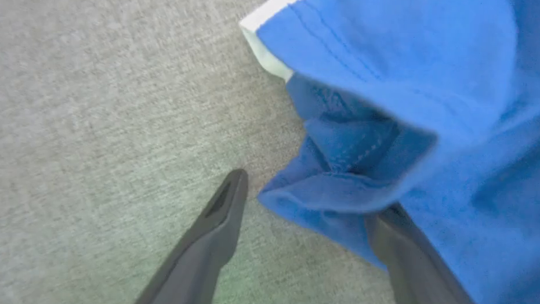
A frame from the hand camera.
<question>Say whether the spot at pixel (185, 299) sits closer to the lens than the spot at pixel (297, 253) does. Answer yes or no.</question>
<answer>Yes.</answer>
<question>Depth estimate for the spot at pixel (387, 137), please. Roughly is fine.</question>
<answer>Maybe 4 in.</answer>
<question>Estimate the camera's range to the spot at pixel (328, 133). Roughly is fine.</question>
<answer>Roughly 4 in.</answer>
